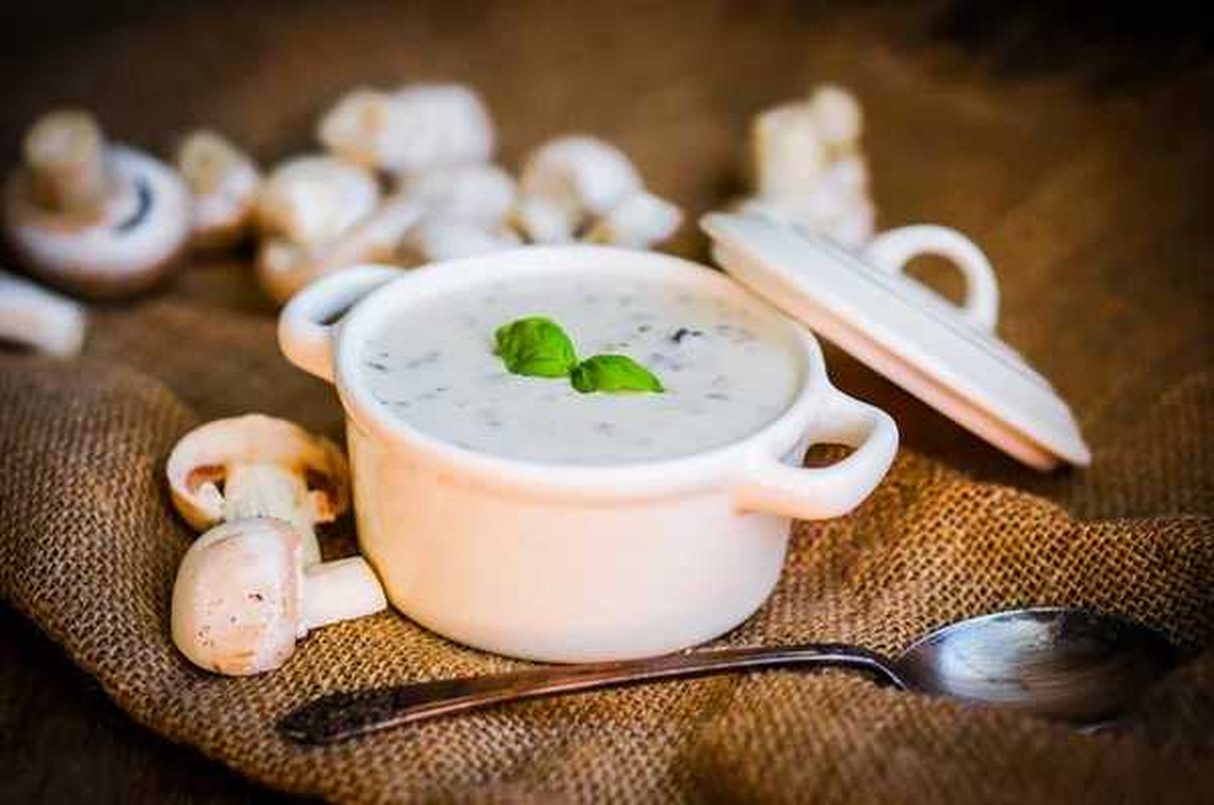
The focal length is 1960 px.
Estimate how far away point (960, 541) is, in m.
0.464
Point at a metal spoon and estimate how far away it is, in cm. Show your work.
Location: (933, 664)
Endpoints: (278, 725), (1176, 658)
Span in the image = √((1176 - 278)² + (725 - 658)²) = 900 px
Real span ≈ 19.5 cm
Depth = focal length × real span / span in the image = 1960 × 19.5 / 900 = 42.5 cm
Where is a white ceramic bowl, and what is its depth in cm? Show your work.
Location: (577, 518)
Endpoints: (286, 354), (844, 512)
Span in the image = √((844 - 286)² + (512 - 354)²) = 580 px
Real span ≈ 12.4 cm
Depth = focal length × real span / span in the image = 1960 × 12.4 / 580 = 41.9 cm
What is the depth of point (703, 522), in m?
0.412
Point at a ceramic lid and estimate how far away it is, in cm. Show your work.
Location: (907, 326)
Endpoints: (713, 213), (1089, 456)
Span in the image = √((1089 - 713)² + (456 - 213)²) = 448 px
Real span ≈ 10.5 cm
Depth = focal length × real span / span in the image = 1960 × 10.5 / 448 = 45.9 cm
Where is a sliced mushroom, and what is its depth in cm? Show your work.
Location: (262, 597)
Endpoints: (172, 611), (375, 577)
Span in the image = √((375 - 172)² + (611 - 577)²) = 206 px
Real span ≈ 4.4 cm
Depth = focal length × real span / span in the image = 1960 × 4.4 / 206 = 41.9 cm
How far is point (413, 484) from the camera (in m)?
0.415
